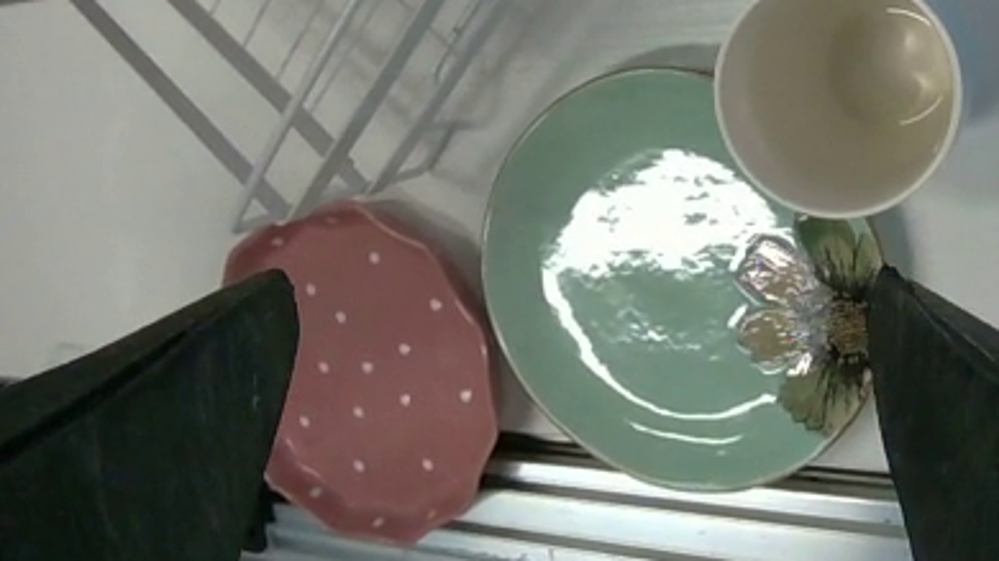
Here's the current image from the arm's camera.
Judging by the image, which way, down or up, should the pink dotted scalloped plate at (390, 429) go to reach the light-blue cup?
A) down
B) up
B
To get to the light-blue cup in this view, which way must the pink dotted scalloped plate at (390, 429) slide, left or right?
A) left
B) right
B
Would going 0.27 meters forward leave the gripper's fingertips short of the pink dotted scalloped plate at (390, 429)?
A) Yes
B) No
B
